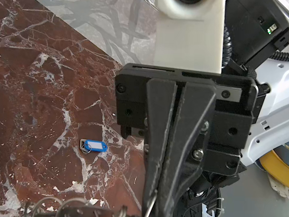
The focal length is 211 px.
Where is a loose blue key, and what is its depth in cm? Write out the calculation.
Pixel: (93, 146)
Endpoints: (79, 145), (107, 147)
Span in the image = √((107 − 79)² + (147 − 145)²) = 28 px
True span ≈ 5.5 cm
Distance = focal length × true span / span in the image = 211 × 5.5 / 28 = 41.4 cm
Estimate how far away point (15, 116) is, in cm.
35.5
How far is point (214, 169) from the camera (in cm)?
16.7
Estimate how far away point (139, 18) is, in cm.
63.2
